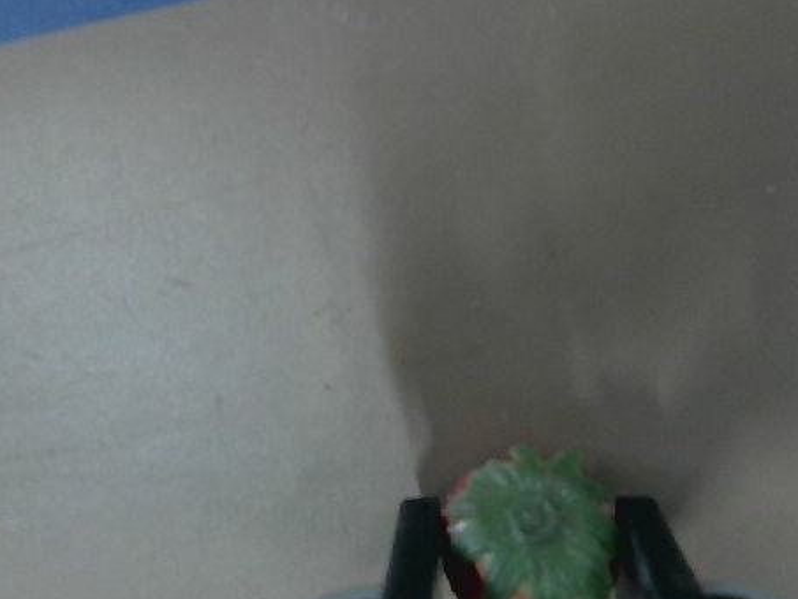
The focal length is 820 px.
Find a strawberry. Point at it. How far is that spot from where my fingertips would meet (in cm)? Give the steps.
Where the fingertips would meet: at (528, 548), depth: about 16.0 cm
Strawberry: at (531, 529), depth: about 13.6 cm
Ahead = object depth - fingertip depth = 13.6 - 16.0 = -2.4 cm
Right of the fingertips: about -0.1 cm
Down from the fingertips: about -1.2 cm
Straight-line distance = sqrt(ahead^2 + right^2 + down^2) = sqrt((-2.4)^2 + (-0.1)^2 + (-1.2)^2) = 2.7 cm
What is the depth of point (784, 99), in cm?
13.3
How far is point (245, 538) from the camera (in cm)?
15.9
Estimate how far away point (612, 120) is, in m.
0.13
